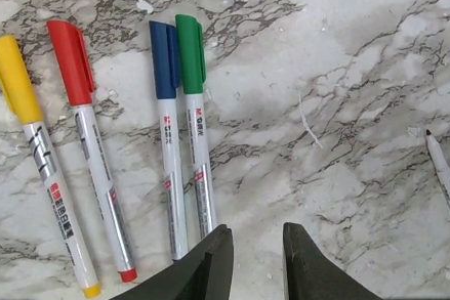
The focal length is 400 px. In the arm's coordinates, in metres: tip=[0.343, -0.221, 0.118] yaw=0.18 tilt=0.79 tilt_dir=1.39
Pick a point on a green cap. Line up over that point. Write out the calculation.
Green cap: at (189, 29)
Where the gripper would land: (209, 192)
Offset right in the picture: about -0.010 m
Offset up in the picture: about 0.090 m
Picture right, in the arm's axes = (cos(yaw), sin(yaw)) = (cos(0.18), sin(0.18)) = (0.984, 0.179)
Picture up, in the arm's axes = (-sin(yaw), cos(yaw)) = (-0.179, 0.984)
Move = offset right * picture right + offset up * picture up = -0.010 * (0.984, 0.179) + 0.090 * (-0.179, 0.984) = (-0.026, 0.087) m
Target = tip + move = (0.343, -0.221) + (-0.026, 0.087) = (0.317, -0.134) m
Length of the move = sqrt((-0.026)^2 + 0.087^2) = 0.091 m
Lined up before the move (within 0.02 m)? 0.091 >= 0.02, so no
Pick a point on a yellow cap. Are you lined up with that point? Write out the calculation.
Yellow cap: at (4, 54)
Where the gripper would land: (209, 192)
Offset right in the picture: about -0.098 m
Offset up in the picture: about 0.073 m
Picture right, in the arm's axes = (cos(yaw), sin(yaw)) = (cos(0.18), sin(0.18)) = (0.984, 0.179)
Picture up, in the arm's axes = (-sin(yaw), cos(yaw)) = (-0.179, 0.984)
Move = offset right * picture right + offset up * picture up = -0.098 * (0.984, 0.179) + 0.073 * (-0.179, 0.984) = (-0.109, 0.054) m
Target = tip + move = (0.343, -0.221) + (-0.109, 0.054) = (0.234, -0.167) m
Length of the move = sqrt((-0.109)^2 + 0.054^2) = 0.122 m
Lined up (within 0.02 m)? 0.122 >= 0.02, so no
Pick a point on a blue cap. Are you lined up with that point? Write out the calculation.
Blue cap: at (162, 33)
Where the gripper would land: (209, 192)
Offset right in the picture: about -0.024 m
Offset up in the picture: about 0.088 m
Picture right, in the arm's axes = (cos(yaw), sin(yaw)) = (cos(0.18), sin(0.18)) = (0.984, 0.179)
Picture up, in the arm's axes = (-sin(yaw), cos(yaw)) = (-0.179, 0.984)
Move = offset right * picture right + offset up * picture up = -0.024 * (0.984, 0.179) + 0.088 * (-0.179, 0.984) = (-0.039, 0.082) m
Target = tip + move = (0.343, -0.221) + (-0.039, 0.082) = (0.304, -0.139) m
Length of the move = sqrt((-0.039)^2 + 0.082^2) = 0.091 m
Lined up (within 0.02 m)? 0.091 >= 0.02, so no
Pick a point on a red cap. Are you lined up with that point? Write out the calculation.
Red cap: at (66, 36)
Where the gripper would land: (209, 192)
Offset right in the picture: about -0.070 m
Offset up in the picture: about 0.083 m
Picture right, in the arm's axes = (cos(yaw), sin(yaw)) = (cos(0.18), sin(0.18)) = (0.984, 0.179)
Picture up, in the arm's axes = (-sin(yaw), cos(yaw)) = (-0.179, 0.984)
Move = offset right * picture right + offset up * picture up = -0.070 * (0.984, 0.179) + 0.083 * (-0.179, 0.984) = (-0.084, 0.069) m
Target = tip + move = (0.343, -0.221) + (-0.084, 0.069) = (0.259, -0.152) m
Length of the move = sqrt((-0.084)^2 + 0.069^2) = 0.109 m
Lined up (within 0.02 m)? 0.109 >= 0.02, so no
